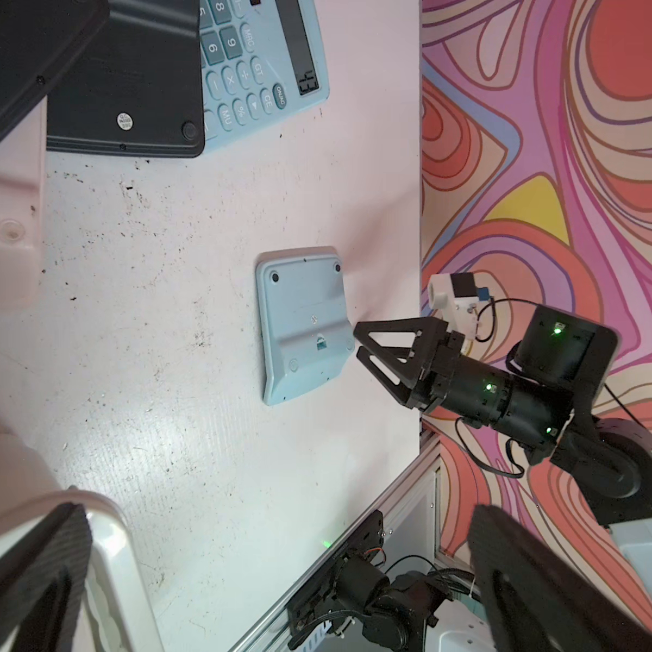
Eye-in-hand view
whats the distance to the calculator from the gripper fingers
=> The calculator sits 32.2 cm from the gripper's fingertips.
